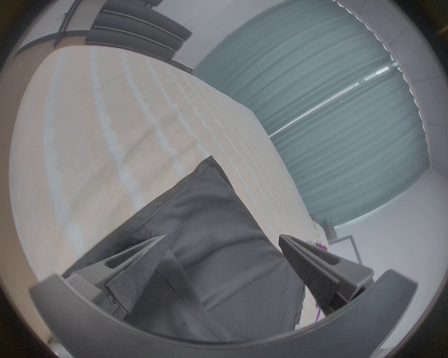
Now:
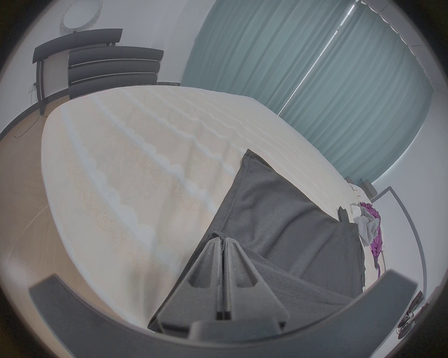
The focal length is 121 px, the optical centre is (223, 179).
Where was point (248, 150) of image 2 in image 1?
[210, 157]
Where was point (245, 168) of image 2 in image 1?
[196, 174]
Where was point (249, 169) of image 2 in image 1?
[201, 176]
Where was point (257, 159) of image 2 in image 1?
[216, 169]
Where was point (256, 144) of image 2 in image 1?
[226, 154]
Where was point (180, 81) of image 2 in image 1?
[193, 68]
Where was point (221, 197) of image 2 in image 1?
[152, 196]
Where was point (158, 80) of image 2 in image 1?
[173, 58]
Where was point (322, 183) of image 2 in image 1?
[283, 214]
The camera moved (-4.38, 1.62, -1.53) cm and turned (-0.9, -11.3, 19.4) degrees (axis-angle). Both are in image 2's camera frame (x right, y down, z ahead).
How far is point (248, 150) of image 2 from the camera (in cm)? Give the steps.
In image 1: (210, 157)
Lens distortion: small
Without the rotation = (210, 157) rotated by (0.9, 11.3, -19.4) degrees = (227, 157)
Parallax in x = 227 - 248 = -21 px
Pixels from centre = 227 - 223 = 4 px
Depth = (focal length × move right - pixels from centre × move ahead) / parallax = (121 × (-4.38) - 4 × (-1.53)) / (-21) = (-529.98 - (-6.12)) / (-21) = -523.86 / (-21) = 24.9 cm
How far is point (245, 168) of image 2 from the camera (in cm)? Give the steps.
In image 1: (196, 174)
Lens distortion: small
Without the rotation = (196, 174) rotated by (0.9, 11.3, -19.4) degrees = (219, 177)
Parallax in x = 219 - 245 = -26 px
Pixels from centre = 219 - 223 = -4 px
Depth = (focal length × move right - pixels from centre × move ahead) / parallax = (121 × (-4.38) - (-4) × (-1.53)) / (-26) = (-529.98 - 6.12) / (-26) = -536.1 / (-26) = 20.6 cm
